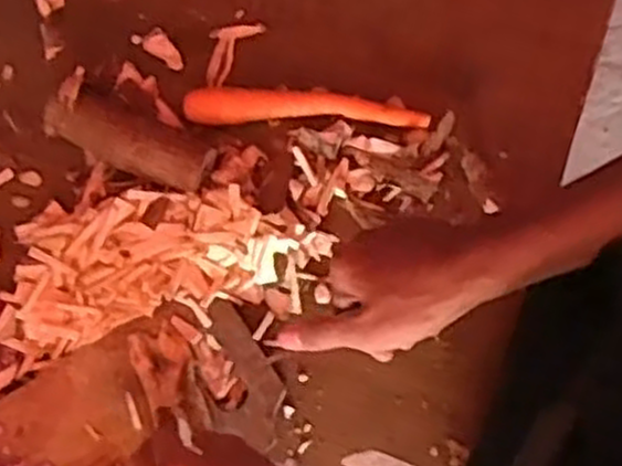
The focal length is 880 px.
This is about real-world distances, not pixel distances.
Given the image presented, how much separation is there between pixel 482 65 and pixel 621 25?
0.920 m

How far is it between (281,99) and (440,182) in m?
0.136

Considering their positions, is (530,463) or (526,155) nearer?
(530,463)

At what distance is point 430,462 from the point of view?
63.9 cm

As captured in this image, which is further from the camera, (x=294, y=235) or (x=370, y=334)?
(x=294, y=235)

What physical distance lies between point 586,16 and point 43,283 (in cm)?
46.9

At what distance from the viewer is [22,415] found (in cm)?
63.4

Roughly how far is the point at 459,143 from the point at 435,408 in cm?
19.9

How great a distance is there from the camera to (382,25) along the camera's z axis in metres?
0.721

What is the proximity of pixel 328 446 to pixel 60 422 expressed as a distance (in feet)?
0.645

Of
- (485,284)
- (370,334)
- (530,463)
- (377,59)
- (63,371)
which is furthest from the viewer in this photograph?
(377,59)

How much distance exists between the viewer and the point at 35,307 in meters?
0.642

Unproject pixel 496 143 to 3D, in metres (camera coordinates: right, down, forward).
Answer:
(0.142, -0.069, 0.689)

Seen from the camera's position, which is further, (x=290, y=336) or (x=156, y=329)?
(x=156, y=329)

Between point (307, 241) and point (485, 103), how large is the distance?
0.586ft

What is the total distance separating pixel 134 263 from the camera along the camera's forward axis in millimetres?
650

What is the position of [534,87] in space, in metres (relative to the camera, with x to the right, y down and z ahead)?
(0.173, -0.113, 0.702)

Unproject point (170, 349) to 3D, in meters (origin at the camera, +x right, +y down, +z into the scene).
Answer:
(-0.102, 0.085, 0.638)

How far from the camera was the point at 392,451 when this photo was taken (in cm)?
64.2

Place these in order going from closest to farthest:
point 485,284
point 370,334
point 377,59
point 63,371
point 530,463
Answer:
point 530,463, point 485,284, point 370,334, point 63,371, point 377,59

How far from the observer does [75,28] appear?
70.9cm

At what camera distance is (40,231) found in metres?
0.659

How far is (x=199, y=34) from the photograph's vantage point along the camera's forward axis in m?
0.708
